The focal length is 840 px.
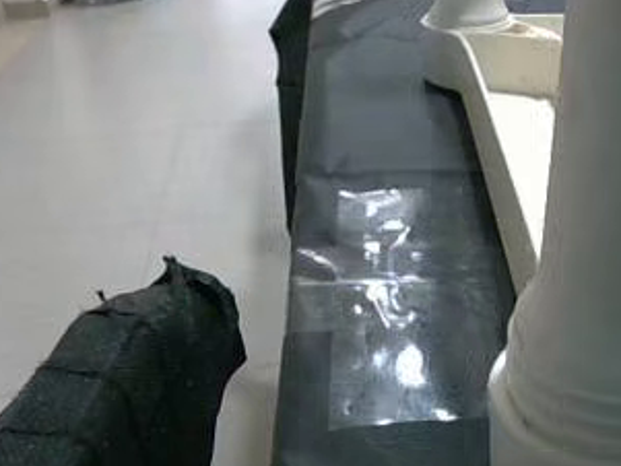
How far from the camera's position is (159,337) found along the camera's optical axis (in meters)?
0.09

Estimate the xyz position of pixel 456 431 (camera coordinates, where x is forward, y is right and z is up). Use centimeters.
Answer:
(24.2, 4.3, -5.8)

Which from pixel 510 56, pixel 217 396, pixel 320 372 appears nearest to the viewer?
pixel 217 396

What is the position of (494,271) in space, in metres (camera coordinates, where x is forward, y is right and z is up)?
(0.317, 0.070, -0.015)

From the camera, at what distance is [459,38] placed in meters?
0.47

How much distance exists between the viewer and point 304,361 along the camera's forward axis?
0.918 ft

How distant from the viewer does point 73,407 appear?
0.07 metres

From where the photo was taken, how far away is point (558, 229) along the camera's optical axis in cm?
16.7

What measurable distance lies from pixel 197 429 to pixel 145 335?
0.02 metres

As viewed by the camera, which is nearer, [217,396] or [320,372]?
[217,396]

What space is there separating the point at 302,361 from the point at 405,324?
0.128 ft

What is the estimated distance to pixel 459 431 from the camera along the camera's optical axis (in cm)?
24.2

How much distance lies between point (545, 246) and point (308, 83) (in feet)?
1.17

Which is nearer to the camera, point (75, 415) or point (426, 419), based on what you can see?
point (75, 415)

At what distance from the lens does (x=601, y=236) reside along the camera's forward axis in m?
0.16

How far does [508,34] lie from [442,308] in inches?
8.99

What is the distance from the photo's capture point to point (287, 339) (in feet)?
0.96

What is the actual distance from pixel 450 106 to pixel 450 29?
52 millimetres

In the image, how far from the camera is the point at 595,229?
0.516 ft

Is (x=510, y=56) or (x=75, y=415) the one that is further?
(x=510, y=56)

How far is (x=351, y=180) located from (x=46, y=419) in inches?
12.86

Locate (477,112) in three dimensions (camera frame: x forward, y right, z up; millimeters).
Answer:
(412, 83, 61)

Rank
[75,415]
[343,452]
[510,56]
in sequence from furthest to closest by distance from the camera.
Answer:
[510,56], [343,452], [75,415]
